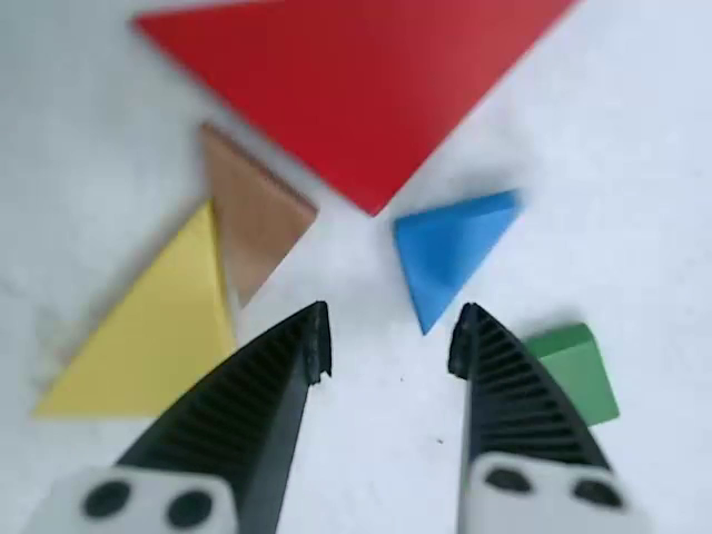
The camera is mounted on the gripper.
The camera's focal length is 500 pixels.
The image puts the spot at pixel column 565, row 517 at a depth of 7.1 cm.
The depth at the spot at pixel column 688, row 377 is 15.7 cm.
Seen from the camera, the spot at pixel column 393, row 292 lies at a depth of 15.0 cm.
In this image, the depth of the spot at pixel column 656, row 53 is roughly 11.8 cm.
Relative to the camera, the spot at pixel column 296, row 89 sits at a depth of 12.1 cm.
